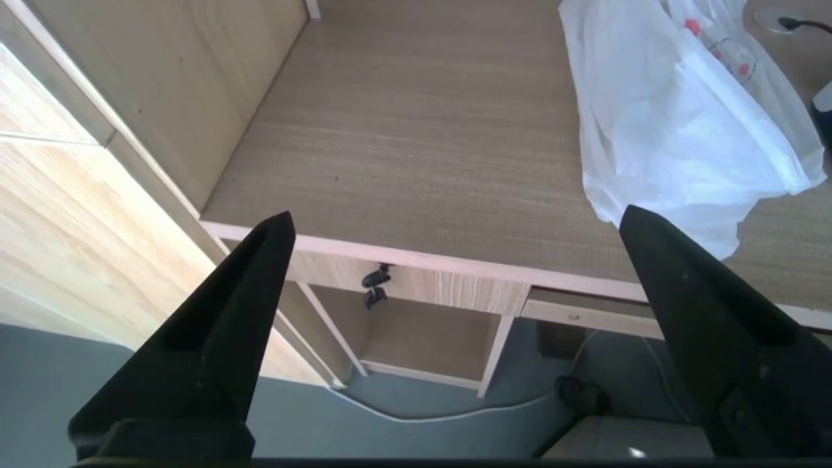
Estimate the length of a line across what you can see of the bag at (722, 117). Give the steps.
Real size ≈ 19.4 cm
Edges: (580, 138), (805, 106)
Size in pixels = √((805 - 580)² + (138 - 106)²) = 227 px
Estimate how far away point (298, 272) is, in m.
0.496
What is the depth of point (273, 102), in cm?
47.5
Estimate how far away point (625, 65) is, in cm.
32.0
